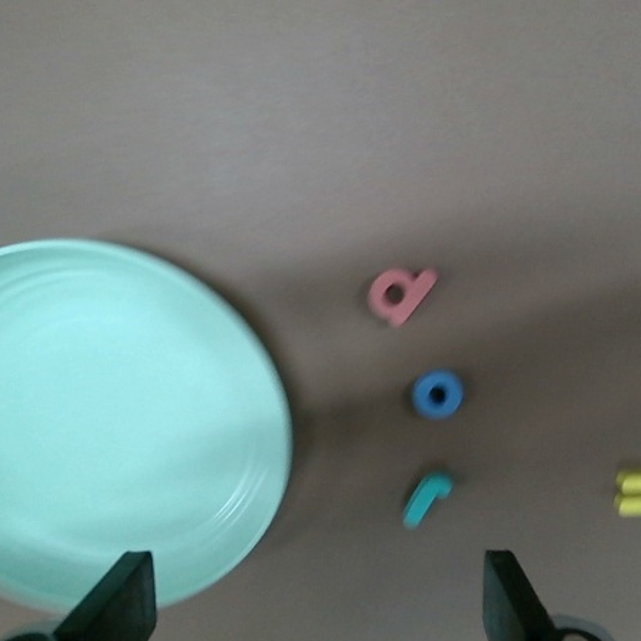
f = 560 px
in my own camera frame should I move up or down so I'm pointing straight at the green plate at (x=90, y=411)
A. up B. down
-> A. up
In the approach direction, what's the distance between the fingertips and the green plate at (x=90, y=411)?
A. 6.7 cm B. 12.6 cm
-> B. 12.6 cm
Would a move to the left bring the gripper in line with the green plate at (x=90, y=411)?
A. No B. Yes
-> B. Yes
